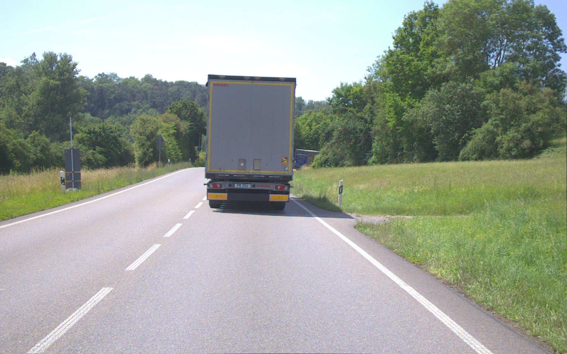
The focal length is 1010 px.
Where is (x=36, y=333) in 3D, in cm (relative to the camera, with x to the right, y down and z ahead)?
(-215, 140, 888)

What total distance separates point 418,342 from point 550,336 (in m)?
1.28

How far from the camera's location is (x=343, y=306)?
428 inches

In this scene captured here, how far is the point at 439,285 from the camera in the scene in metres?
13.0

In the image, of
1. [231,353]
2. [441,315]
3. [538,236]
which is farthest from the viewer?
[538,236]

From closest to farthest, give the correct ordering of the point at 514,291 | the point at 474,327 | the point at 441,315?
the point at 474,327 → the point at 441,315 → the point at 514,291

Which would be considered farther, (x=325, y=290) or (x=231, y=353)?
(x=325, y=290)

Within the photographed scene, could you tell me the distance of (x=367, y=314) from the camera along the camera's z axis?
10.4 m

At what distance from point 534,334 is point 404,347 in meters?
1.52

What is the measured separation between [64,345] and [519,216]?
53.3 ft

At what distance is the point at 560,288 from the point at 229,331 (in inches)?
193

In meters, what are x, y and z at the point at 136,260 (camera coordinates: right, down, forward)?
(-2.18, 1.30, 15.16)

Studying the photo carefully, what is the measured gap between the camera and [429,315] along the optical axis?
1032 cm

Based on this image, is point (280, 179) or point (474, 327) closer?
point (474, 327)

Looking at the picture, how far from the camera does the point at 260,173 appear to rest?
2858cm

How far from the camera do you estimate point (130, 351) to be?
808 cm

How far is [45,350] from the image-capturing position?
8.12m

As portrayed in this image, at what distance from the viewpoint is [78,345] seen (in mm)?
8328

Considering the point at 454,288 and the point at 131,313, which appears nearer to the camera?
the point at 131,313

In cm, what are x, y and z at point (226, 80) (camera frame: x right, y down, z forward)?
(-155, -261, 2847)

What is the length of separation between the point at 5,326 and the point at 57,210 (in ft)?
62.9

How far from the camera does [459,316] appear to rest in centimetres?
1034

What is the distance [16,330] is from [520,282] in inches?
251
